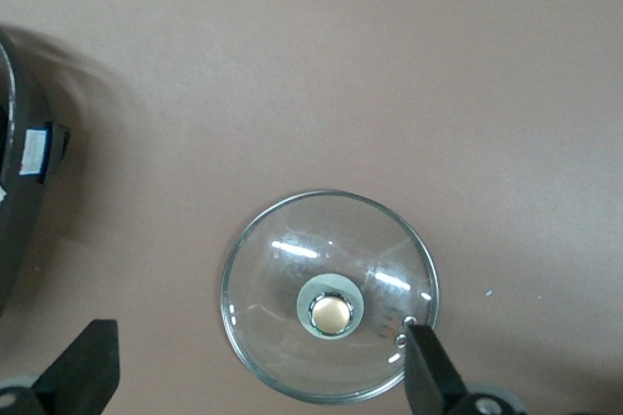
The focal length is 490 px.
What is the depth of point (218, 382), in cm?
55.4
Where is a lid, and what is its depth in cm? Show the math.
Pixel: (327, 277)
Endpoints: (273, 388), (380, 205)
Apparent size = √((380 - 273)² + (388 - 205)²) = 212 px
Real size ≈ 23.9 cm
Depth = focal length × real size / apparent size = 490 × 23.9 / 212 = 55.2 cm
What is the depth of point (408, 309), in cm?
54.3
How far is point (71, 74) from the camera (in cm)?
55.2
